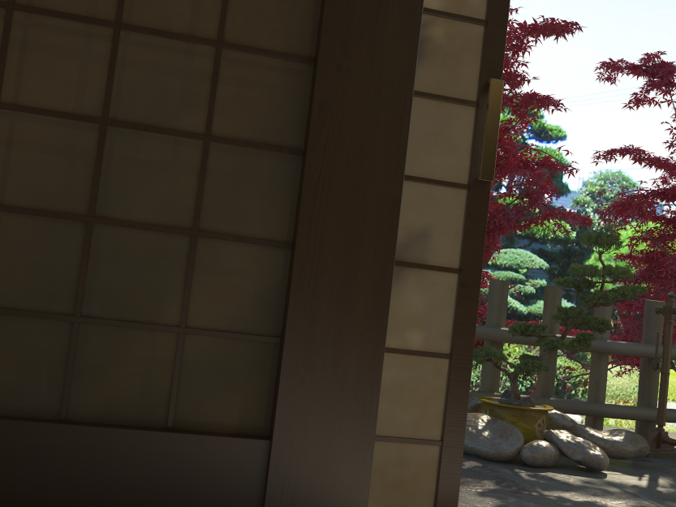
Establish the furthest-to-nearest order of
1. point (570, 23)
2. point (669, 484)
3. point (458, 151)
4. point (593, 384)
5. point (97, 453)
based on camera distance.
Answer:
point (593, 384)
point (570, 23)
point (669, 484)
point (458, 151)
point (97, 453)

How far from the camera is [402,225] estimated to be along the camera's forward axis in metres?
2.08

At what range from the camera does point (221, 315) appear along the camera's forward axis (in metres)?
1.87

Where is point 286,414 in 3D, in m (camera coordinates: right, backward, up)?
(-0.13, -1.78, -0.40)

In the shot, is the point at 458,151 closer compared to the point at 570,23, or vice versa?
the point at 458,151

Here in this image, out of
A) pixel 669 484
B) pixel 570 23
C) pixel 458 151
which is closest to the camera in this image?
pixel 458 151

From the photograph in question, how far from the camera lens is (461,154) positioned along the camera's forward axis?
6.95 feet

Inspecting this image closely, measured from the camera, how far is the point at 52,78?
183cm

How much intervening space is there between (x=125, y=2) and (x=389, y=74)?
0.70 meters

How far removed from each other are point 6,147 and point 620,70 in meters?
6.52

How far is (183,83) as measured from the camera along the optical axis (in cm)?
189

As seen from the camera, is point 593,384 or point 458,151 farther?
point 593,384

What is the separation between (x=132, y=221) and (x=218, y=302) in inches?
11.7

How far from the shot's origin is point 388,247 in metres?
1.85

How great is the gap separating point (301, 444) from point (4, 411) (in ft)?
2.37

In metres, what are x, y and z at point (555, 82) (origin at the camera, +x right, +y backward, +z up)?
(2.68, -8.82, 2.11)

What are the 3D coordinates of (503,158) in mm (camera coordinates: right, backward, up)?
(1382, -5979, 792)

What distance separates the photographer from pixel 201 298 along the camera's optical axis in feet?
6.10

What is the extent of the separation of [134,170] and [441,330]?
0.95m

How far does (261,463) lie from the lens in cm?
181

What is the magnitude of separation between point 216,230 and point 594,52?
8145mm

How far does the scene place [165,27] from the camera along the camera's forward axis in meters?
1.89

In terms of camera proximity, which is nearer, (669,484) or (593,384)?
(669,484)
